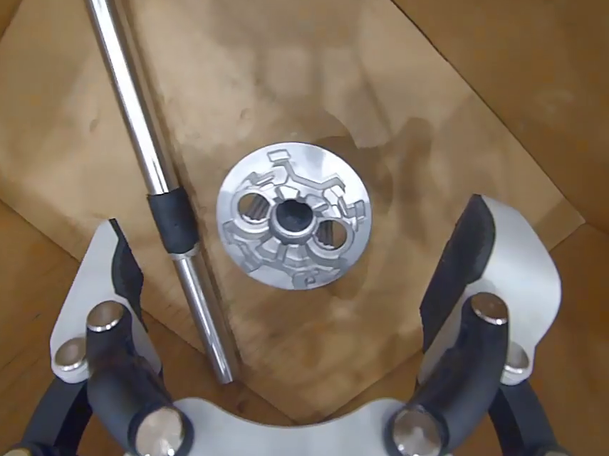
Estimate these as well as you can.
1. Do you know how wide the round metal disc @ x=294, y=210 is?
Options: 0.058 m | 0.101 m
0.058 m
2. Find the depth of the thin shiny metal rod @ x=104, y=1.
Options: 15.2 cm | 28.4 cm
15.2 cm
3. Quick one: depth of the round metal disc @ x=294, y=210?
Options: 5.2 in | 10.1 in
5.2 in
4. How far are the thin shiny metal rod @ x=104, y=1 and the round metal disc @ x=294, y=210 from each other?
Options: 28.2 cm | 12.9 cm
12.9 cm
